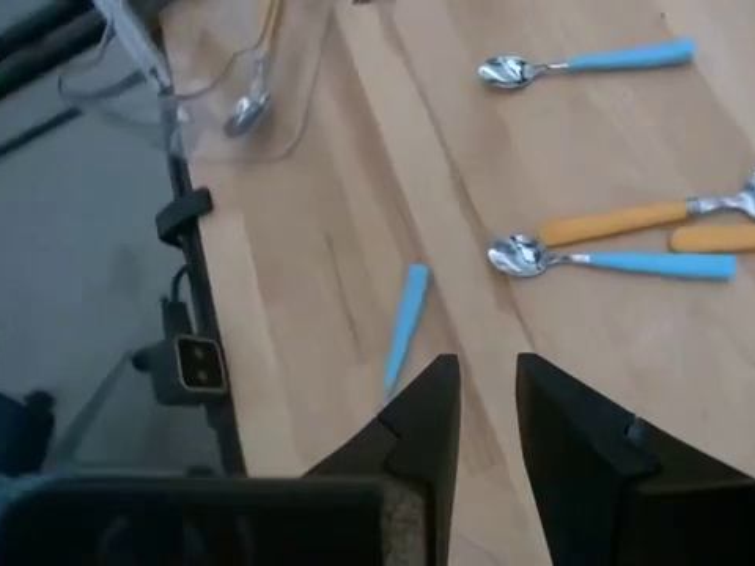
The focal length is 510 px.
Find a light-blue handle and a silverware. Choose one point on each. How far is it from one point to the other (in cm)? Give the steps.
Light-blue handle: pixel (670, 54), depth: about 36.4 cm
Silverware: pixel (505, 71), depth: about 39.4 cm
Difference in the image plane: about 11.5 cm
Depth difference = 39.4 - 36.4 = 3.0 cm
Total distance = sqrt(difference in the image plane^2 + depth difference^2) = sqrt(11.5^2 + 3.0^2) = 11.9 cm
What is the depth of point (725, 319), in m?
0.314
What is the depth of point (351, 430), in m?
0.365
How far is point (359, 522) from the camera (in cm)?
3.5
